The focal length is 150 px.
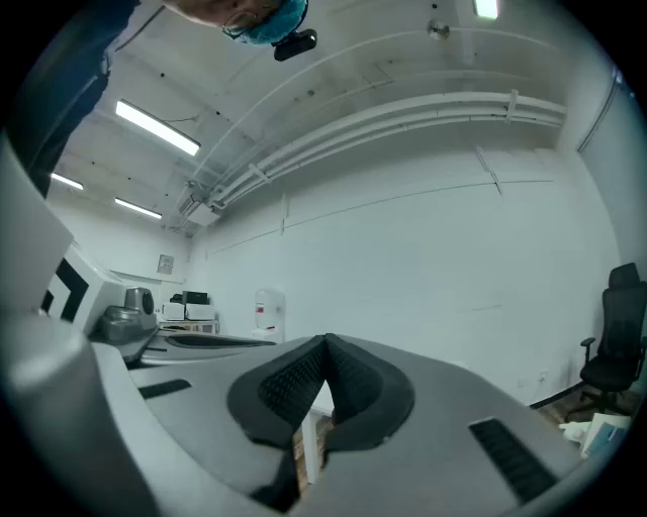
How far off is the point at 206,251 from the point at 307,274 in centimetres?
318.8

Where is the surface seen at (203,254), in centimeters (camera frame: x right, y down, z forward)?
(-310.4, -9.4, 327.6)

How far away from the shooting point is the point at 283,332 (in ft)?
5.299

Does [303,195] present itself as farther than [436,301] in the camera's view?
Yes

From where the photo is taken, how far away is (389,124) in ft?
3.481

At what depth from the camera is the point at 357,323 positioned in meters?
1.263

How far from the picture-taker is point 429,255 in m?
1.094

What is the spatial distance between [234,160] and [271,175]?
1.228 m

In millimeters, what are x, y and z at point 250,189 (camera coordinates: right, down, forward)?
(-1116, -1020, 2002)

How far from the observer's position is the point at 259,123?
1.679m

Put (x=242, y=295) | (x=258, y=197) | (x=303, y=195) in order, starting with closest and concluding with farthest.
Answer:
(x=303, y=195), (x=242, y=295), (x=258, y=197)

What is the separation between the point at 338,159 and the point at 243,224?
1946mm

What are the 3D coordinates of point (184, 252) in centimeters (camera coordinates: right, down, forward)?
(-451.1, -18.3, 384.6)

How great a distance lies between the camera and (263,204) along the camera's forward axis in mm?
2350

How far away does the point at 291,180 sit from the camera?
2.154 meters

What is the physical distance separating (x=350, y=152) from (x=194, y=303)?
359.3cm

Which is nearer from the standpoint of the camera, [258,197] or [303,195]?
[303,195]

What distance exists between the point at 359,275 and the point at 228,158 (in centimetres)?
288.3

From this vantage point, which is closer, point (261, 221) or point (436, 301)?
point (436, 301)

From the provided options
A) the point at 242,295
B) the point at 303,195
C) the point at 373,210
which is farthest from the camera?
the point at 242,295

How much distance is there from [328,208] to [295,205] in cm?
54.6

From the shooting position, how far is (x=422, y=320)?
102.1 cm

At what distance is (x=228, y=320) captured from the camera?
219.8 cm
